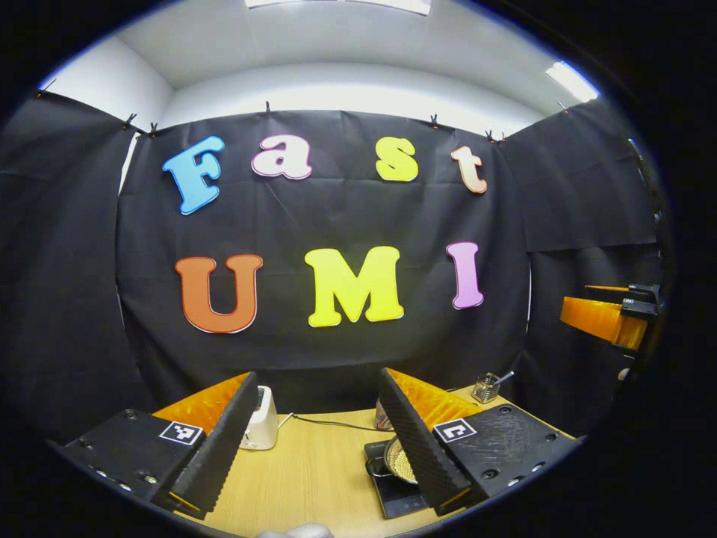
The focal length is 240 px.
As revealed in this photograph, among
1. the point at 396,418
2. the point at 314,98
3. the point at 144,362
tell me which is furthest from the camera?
the point at 314,98

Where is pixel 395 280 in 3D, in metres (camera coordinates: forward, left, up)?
(0.858, -0.135, -0.047)

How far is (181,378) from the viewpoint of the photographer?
614mm

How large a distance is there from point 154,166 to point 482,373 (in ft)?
5.595

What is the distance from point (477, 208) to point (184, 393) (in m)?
1.466

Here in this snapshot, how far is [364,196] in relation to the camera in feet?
2.774

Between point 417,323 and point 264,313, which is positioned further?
point 417,323

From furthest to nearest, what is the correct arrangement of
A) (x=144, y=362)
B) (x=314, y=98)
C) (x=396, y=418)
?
(x=314, y=98), (x=144, y=362), (x=396, y=418)

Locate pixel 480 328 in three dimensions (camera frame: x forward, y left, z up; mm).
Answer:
(893, -527, -276)

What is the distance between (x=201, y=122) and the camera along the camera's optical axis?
2.188ft

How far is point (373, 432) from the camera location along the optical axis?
56.0 centimetres

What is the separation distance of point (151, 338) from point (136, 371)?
0.176 metres

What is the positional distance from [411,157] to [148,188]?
1080 mm

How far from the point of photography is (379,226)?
0.862m

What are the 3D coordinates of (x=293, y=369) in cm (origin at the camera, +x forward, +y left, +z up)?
(73.9, 21.6, -39.8)

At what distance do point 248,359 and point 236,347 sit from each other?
2.50 inches

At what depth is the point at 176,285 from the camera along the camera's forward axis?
63.5 cm

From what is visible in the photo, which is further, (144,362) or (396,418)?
(144,362)

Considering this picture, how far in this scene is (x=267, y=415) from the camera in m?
0.462

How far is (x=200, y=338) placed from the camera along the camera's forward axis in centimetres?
65.3

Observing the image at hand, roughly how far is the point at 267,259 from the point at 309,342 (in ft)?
1.146

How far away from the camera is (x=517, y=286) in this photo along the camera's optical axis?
2.933ft

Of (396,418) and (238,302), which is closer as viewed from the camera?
(396,418)
